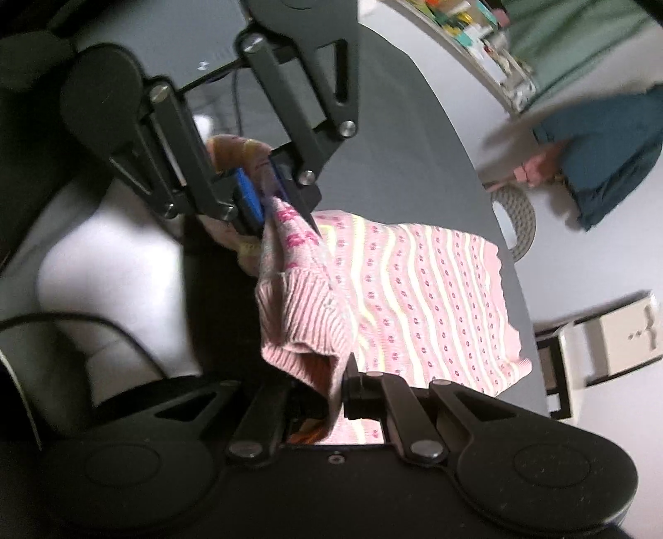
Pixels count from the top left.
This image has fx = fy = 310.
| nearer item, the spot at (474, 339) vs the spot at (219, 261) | The spot at (219, 261) |
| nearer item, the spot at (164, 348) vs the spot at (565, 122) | The spot at (164, 348) |
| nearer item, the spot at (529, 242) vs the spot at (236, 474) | The spot at (236, 474) |
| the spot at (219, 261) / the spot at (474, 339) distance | 330 millimeters |
